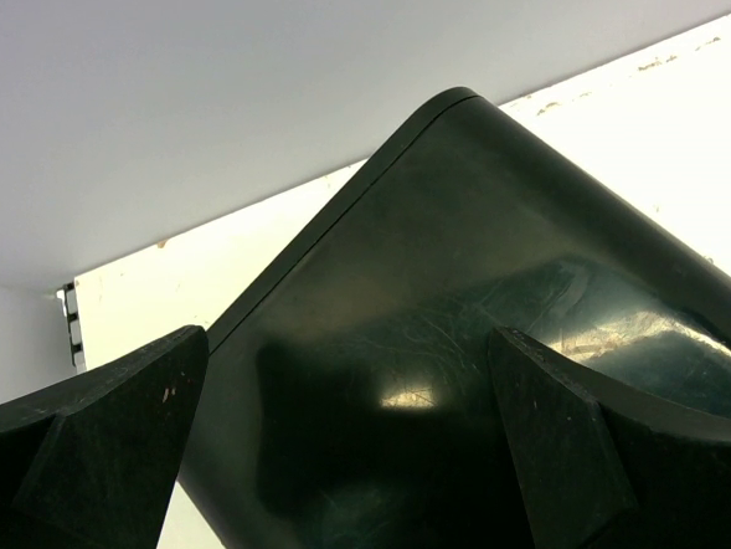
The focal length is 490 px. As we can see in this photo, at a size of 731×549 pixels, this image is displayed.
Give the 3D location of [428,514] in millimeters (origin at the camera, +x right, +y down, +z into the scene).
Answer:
(19, 74, 147)

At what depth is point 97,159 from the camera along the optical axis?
0.948ft

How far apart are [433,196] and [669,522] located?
12.4 centimetres

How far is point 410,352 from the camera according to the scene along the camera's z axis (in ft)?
0.521

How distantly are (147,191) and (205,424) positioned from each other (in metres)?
0.215

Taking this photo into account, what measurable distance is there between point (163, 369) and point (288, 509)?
72 mm

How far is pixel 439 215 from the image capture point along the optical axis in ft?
0.550

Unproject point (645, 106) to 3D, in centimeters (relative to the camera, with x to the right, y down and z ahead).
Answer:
(19.2, -11.5, 33.1)

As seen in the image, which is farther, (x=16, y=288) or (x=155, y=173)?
(x=16, y=288)

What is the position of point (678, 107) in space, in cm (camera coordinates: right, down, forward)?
(21.1, -11.2, 32.5)

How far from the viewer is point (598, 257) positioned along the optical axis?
0.497 feet

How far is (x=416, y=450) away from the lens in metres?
0.152

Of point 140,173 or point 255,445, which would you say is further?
point 140,173

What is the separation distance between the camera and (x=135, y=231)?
37.6cm

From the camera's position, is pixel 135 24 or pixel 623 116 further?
pixel 623 116

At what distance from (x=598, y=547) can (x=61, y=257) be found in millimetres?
414

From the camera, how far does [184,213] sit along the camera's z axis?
0.371 m

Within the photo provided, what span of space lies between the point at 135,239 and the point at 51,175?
0.332ft

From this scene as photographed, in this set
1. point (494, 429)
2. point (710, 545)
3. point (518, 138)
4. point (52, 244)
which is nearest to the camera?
point (710, 545)

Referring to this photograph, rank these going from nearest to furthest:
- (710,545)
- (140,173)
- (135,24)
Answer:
1. (710,545)
2. (135,24)
3. (140,173)

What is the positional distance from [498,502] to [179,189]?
0.290 meters

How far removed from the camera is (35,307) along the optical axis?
41.4 cm

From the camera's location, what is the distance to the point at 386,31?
265 mm
